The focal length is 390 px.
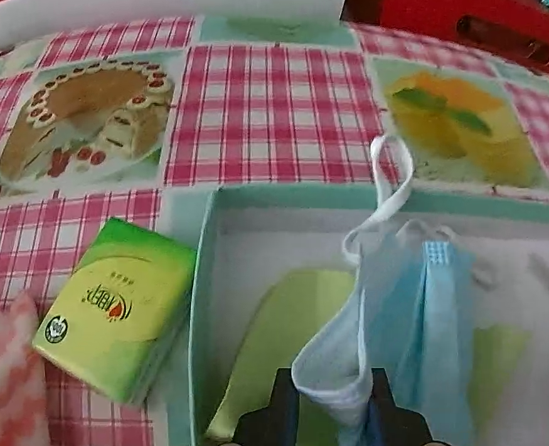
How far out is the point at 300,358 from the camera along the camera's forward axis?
10.9cm

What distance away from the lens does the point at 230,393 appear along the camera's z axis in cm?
11.1

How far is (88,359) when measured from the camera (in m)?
0.116

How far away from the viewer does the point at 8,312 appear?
0.137m

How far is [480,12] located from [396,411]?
0.434 m

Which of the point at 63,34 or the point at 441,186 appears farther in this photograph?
the point at 63,34

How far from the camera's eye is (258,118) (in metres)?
0.215

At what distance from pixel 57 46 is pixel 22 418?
0.268m

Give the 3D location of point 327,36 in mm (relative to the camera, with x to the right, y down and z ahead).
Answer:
(35, -144, 267)

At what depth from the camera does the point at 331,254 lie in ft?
0.546

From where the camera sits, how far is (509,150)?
22.3 cm

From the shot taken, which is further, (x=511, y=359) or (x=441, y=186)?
(x=441, y=186)

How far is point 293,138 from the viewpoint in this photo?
0.207 meters

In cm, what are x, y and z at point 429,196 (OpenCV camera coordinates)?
(6.7, -1.3, 16.0)

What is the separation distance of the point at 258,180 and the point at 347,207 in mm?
50

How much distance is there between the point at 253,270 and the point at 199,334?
43mm

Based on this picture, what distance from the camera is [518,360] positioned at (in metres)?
0.141

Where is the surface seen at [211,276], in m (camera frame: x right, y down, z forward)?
(-0.025, 0.020, 0.147)

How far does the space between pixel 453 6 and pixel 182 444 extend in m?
0.447

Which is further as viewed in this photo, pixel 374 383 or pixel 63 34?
pixel 63 34

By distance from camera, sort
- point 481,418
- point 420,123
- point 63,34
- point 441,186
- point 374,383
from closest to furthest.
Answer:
point 374,383 → point 481,418 → point 441,186 → point 420,123 → point 63,34

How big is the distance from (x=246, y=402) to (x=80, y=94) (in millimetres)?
217

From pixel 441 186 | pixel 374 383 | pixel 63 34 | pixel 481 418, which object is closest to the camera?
pixel 374 383
